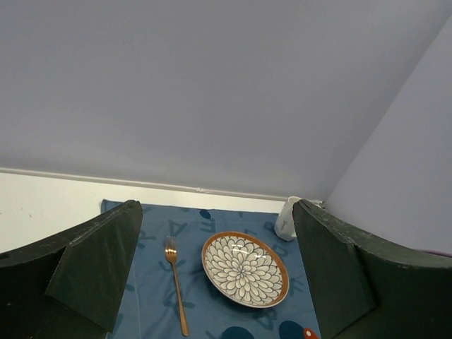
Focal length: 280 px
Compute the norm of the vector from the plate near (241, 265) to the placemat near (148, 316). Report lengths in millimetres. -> 240 mm
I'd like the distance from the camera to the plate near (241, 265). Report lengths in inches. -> 25.1 in
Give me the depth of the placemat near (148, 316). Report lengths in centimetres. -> 46.6 cm
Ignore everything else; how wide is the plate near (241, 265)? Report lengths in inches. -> 8.0 in
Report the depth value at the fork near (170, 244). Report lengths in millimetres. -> 616 mm
